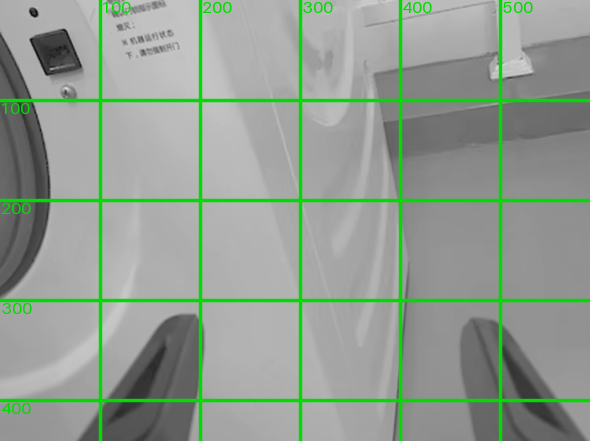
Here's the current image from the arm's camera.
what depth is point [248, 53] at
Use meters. 0.337
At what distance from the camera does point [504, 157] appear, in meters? 1.037
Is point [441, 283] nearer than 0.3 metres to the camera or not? no
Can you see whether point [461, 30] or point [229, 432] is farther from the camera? point [461, 30]
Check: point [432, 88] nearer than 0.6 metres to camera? no
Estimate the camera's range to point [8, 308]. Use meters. 0.460
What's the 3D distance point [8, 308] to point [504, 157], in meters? 0.804
